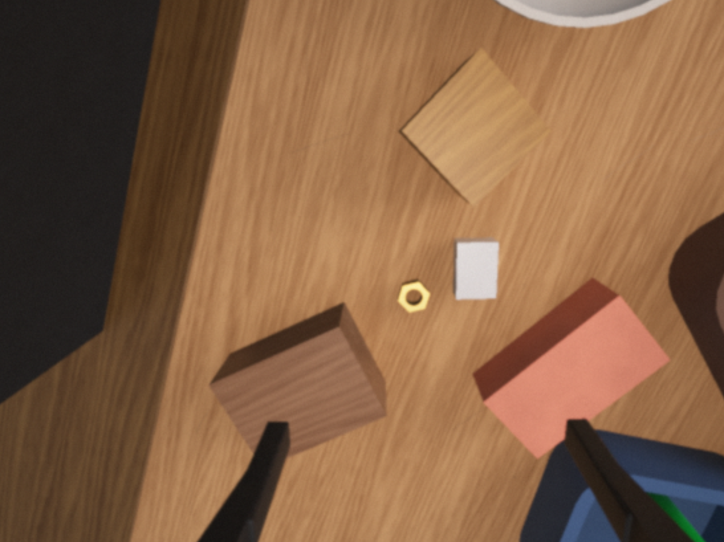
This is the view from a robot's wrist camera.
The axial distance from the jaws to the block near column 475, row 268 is 9.6 cm.
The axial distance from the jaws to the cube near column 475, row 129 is 6.8 cm.
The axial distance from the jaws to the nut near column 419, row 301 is 10.3 cm.
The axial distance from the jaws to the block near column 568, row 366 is 7.9 cm.
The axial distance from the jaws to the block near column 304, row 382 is 7.2 cm.
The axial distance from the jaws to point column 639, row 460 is 8.5 cm.
